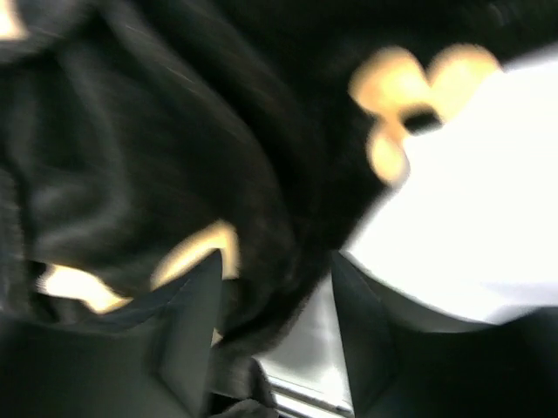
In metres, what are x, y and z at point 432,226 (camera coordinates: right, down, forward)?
(0.101, 0.012, 0.222)

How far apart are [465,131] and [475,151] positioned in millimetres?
14

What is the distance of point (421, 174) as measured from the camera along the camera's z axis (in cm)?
22.4

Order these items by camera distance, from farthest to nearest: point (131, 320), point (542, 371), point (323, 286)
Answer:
1. point (323, 286)
2. point (131, 320)
3. point (542, 371)

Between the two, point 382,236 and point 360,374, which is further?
point 382,236

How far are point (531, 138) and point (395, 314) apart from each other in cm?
17.7

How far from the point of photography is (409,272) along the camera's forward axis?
0.231 m

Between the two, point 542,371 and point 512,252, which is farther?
point 512,252

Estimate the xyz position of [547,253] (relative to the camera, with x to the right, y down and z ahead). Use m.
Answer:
(0.150, 0.026, 0.189)

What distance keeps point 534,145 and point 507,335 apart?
205 mm

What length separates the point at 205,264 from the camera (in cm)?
12.2

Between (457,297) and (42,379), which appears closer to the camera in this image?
(42,379)

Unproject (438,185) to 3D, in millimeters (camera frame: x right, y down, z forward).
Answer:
(103, -14, 219)

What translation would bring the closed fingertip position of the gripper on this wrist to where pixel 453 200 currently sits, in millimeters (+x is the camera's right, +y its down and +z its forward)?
(114, -23, 65)

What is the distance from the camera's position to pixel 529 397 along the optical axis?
3.1cm

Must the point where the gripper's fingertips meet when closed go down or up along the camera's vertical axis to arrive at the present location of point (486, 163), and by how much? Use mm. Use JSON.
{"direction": "up", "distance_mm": 45}

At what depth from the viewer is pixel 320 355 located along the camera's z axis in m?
0.269

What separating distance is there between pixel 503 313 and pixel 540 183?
0.257ft

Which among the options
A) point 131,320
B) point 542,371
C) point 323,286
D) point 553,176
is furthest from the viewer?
point 323,286

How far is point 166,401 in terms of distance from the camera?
7.4 cm

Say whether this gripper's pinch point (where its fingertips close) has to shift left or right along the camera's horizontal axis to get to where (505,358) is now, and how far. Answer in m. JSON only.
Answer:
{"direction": "right", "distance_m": 0.026}

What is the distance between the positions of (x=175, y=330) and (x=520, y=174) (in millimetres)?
206

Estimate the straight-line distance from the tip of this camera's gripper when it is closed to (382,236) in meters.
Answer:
0.120

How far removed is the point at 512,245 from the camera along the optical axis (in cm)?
19.8

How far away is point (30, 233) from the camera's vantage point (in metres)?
0.172

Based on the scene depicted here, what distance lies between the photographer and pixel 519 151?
0.195m
